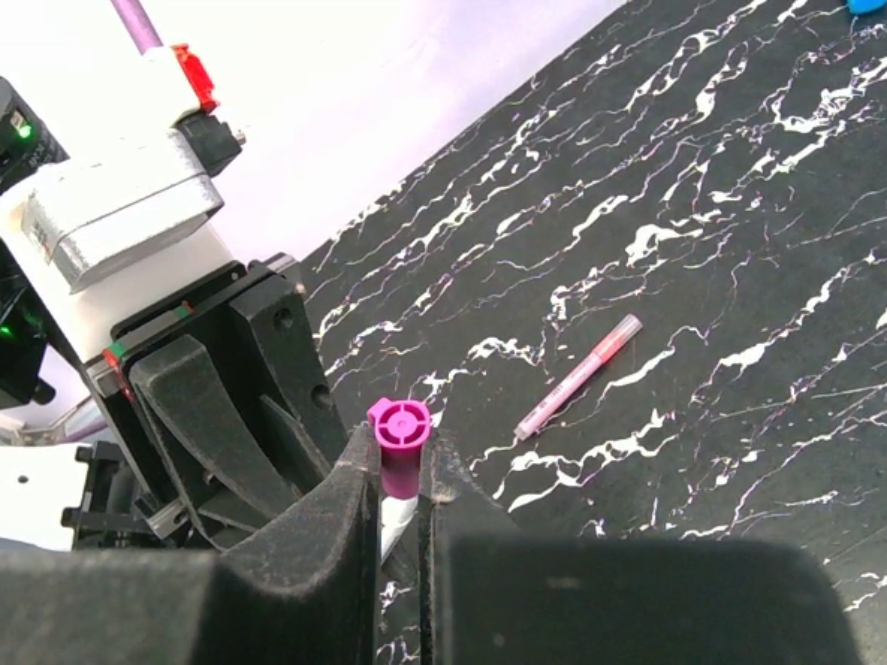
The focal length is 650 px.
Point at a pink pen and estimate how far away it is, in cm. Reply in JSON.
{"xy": [631, 325], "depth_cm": 46.3}
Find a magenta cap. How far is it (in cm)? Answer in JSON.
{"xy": [398, 417], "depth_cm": 13.5}
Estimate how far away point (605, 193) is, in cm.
54.0
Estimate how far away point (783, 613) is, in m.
0.032
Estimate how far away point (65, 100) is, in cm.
55.1
